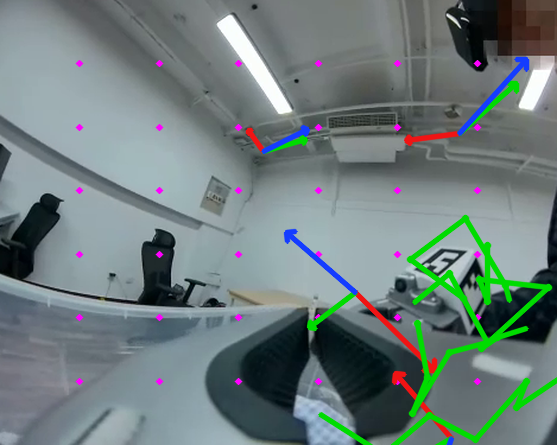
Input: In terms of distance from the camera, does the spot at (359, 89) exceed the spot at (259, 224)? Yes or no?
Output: no
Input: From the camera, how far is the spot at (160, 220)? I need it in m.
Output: 2.37 meters
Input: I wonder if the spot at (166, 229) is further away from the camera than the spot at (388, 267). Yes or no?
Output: yes
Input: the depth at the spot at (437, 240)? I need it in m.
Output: 1.69 meters
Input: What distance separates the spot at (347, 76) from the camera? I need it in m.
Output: 1.70 meters
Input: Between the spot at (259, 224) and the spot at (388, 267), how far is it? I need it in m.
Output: 2.15 meters
